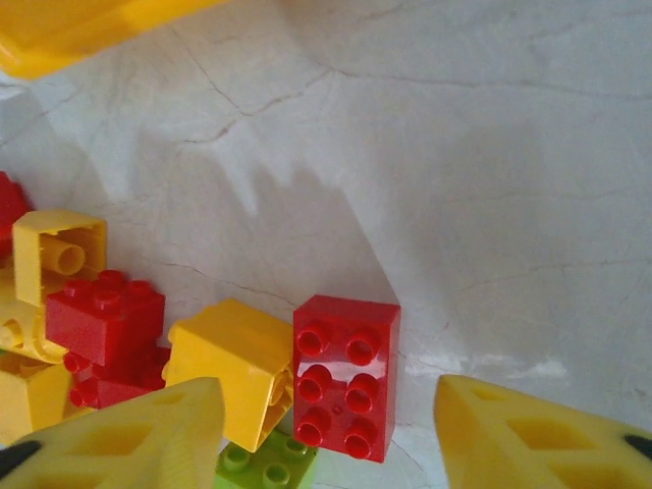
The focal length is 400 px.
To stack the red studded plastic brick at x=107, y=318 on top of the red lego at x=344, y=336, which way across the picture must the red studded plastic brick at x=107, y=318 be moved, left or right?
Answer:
right
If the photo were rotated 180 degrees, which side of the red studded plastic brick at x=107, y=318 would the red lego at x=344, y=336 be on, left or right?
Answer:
left
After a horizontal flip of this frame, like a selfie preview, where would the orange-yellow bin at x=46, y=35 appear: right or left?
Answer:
right
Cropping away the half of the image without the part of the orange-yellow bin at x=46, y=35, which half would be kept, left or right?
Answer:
left
